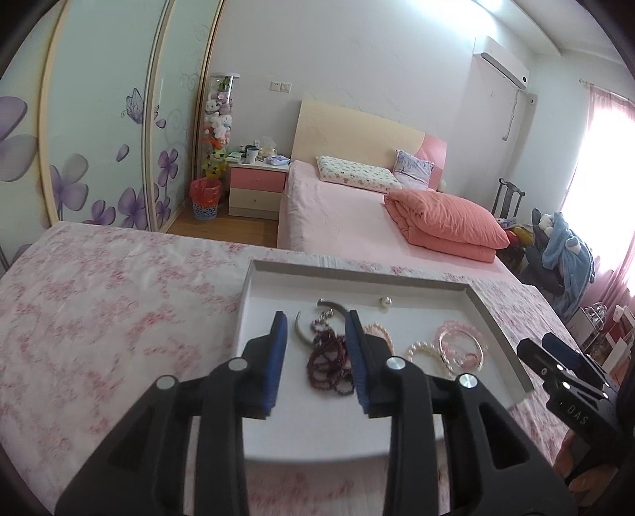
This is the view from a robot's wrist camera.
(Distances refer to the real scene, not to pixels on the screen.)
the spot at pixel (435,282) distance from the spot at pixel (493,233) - 117.2 cm.
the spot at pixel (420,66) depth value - 158.2 cm.
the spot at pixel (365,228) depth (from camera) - 121.1 cm.
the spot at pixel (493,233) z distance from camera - 111.7 cm.
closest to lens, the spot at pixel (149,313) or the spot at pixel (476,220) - The spot at pixel (149,313).
